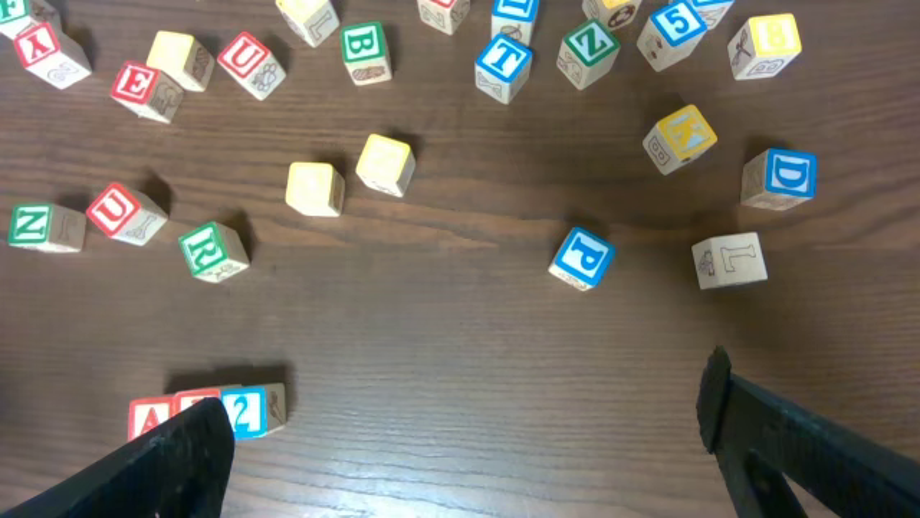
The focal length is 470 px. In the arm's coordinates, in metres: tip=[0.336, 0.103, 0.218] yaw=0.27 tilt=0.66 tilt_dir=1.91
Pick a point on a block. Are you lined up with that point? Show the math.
Block: at (729, 264)
Spot straight below the gripper: (476, 386)
Offset right in the picture ≈ 0.159 m
Offset up in the picture ≈ 0.075 m
Picture right, in the arm's axes = (cos(yaw), sin(yaw)) = (cos(0.27), sin(0.27)) = (0.964, 0.267)
Picture up, in the arm's axes = (-sin(yaw), cos(yaw)) = (-0.267, 0.964)
Move = offset right × picture right + offset up × picture up = 0.159 × (0.964, 0.267) + 0.075 × (-0.267, 0.964) = (0.133, 0.115) m
Goal = tip + move = (0.336, 0.103) + (0.133, 0.115) = (0.469, 0.218) m
Distance to move = √(0.133² + 0.115²) = 0.176 m
Lined up (within 0.02 m)? 0.176 ≥ 0.02, so no
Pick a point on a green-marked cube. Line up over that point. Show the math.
Green-marked cube: at (212, 245)
Spot straight below the gripper: (476, 386)
Offset right in the picture ≈ -0.176 m
Offset up in the picture ≈ 0.091 m
Picture right, in the arm's axes = (cos(yaw), sin(yaw)) = (cos(0.27), sin(0.27)) = (0.964, 0.267)
Picture up, in the arm's axes = (-sin(yaw), cos(yaw)) = (-0.267, 0.964)
Move = offset right × picture right + offset up × picture up = -0.176 × (0.964, 0.267) + 0.091 × (-0.267, 0.964) = (-0.194, 0.041) m
Goal = tip + move = (0.336, 0.103) + (-0.194, 0.041) = (0.142, 0.144) m
Distance to move = √((-0.194)² + 0.041²) = 0.198 m
Lined up before the move (within 0.02 m)? 0.198 ≥ 0.02, so no
